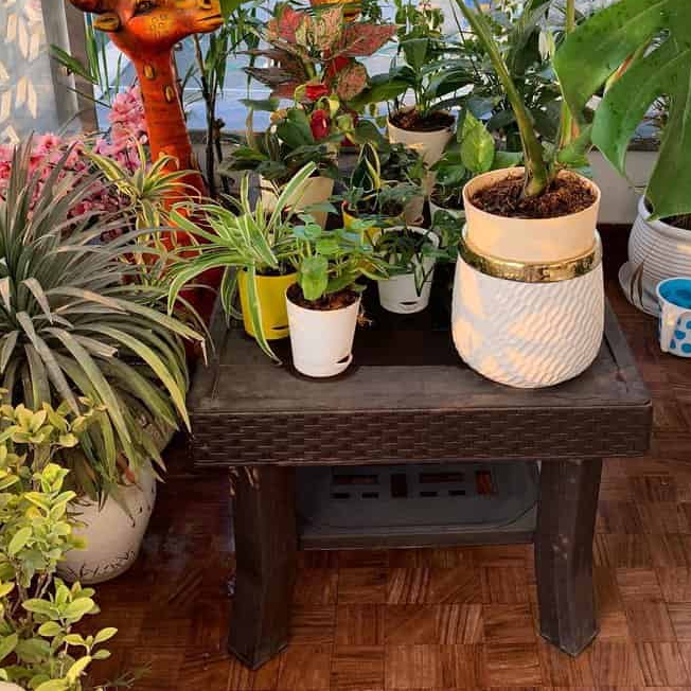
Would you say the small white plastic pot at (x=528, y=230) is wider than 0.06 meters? Yes
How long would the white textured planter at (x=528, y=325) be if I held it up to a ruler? 0.18 meters
